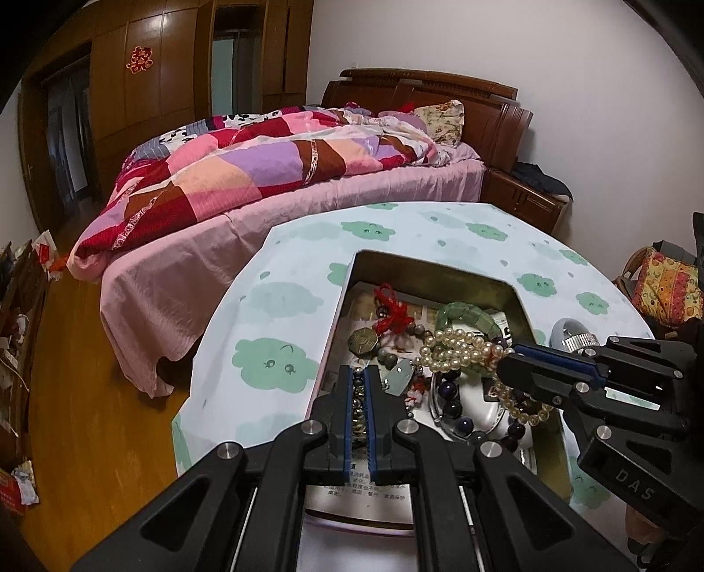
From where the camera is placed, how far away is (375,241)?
315 millimetres

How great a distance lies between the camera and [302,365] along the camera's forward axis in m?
0.184

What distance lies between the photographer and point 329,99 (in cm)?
219.4

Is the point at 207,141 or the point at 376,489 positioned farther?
the point at 207,141

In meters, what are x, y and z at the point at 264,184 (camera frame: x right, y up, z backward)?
(-0.269, 0.354, -0.717)

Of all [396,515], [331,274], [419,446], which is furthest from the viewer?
[331,274]

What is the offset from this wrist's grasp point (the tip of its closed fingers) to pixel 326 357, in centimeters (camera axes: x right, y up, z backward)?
(-1.5, 0.7, -0.7)

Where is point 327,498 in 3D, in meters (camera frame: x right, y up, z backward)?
(-0.015, -0.102, -0.114)

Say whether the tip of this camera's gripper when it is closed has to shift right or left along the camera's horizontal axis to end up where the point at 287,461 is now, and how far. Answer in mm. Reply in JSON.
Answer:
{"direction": "left", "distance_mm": 18}

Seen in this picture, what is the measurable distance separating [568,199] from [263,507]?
73.28 inches

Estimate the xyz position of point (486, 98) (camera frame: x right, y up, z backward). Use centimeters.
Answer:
(88.4, 138.2, -127.0)

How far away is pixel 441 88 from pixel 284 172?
1617 mm

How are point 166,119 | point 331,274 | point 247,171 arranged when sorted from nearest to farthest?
point 331,274 → point 247,171 → point 166,119

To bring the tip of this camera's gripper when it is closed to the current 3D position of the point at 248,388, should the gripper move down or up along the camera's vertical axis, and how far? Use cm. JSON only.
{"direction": "down", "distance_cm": 2.2}

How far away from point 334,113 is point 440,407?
1.623 metres

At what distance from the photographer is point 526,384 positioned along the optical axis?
10.8cm

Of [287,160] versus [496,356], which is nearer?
[496,356]

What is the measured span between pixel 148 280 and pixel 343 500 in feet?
2.262

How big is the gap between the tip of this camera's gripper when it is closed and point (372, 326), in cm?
8.1

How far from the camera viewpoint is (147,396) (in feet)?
2.310

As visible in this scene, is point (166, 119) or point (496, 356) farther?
point (166, 119)

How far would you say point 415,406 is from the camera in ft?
0.559

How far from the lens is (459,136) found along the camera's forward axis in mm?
1414

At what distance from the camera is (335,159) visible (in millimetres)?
875

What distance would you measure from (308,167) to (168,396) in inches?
35.76

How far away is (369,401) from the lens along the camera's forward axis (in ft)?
0.315

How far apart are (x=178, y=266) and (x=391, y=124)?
130.8 centimetres
